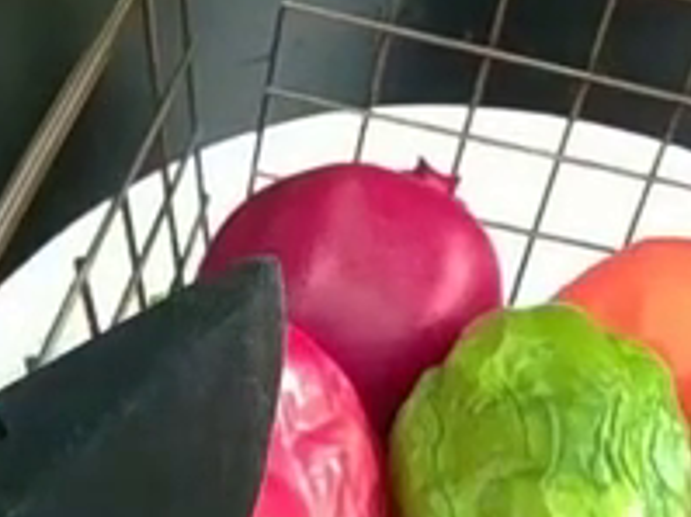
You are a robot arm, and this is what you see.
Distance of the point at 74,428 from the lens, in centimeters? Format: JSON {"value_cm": 8}
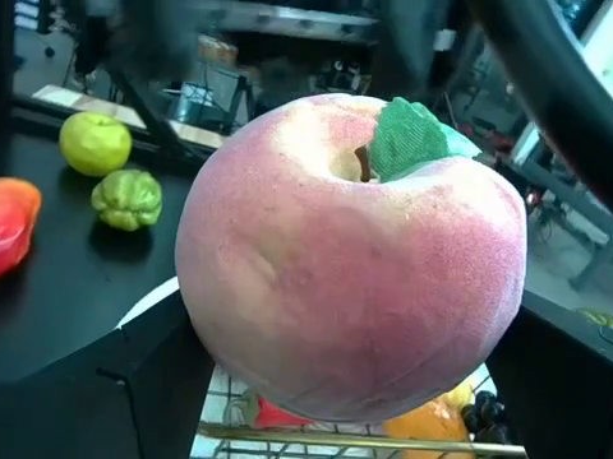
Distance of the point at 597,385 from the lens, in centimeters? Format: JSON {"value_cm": 6}
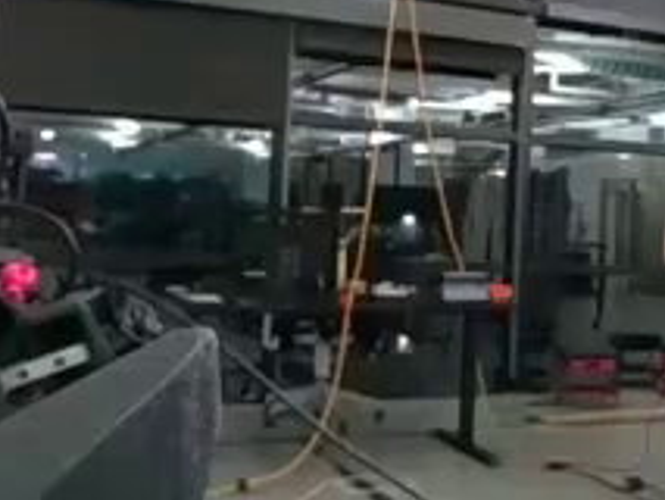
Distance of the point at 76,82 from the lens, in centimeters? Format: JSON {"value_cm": 462}
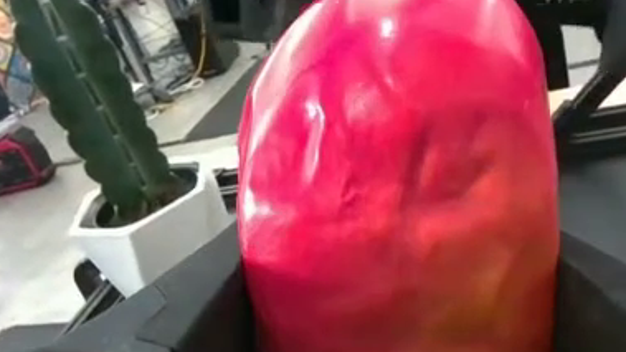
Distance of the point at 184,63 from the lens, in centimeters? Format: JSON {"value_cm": 478}
